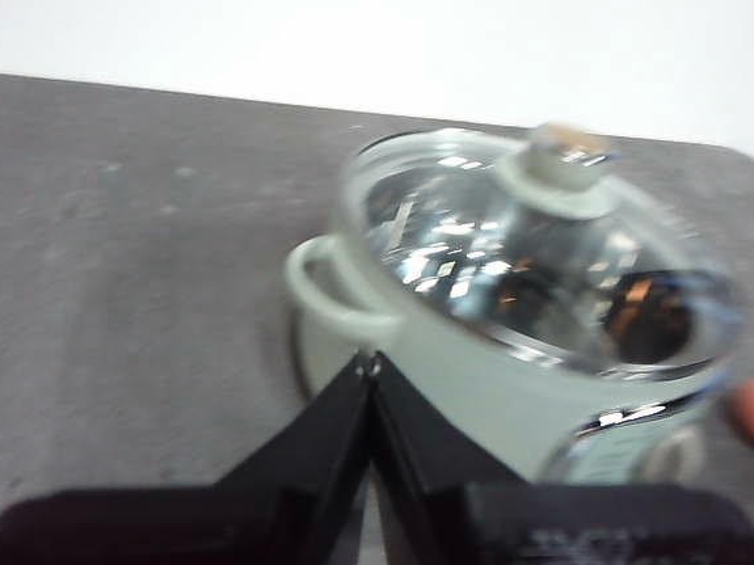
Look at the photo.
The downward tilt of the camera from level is 36 deg.
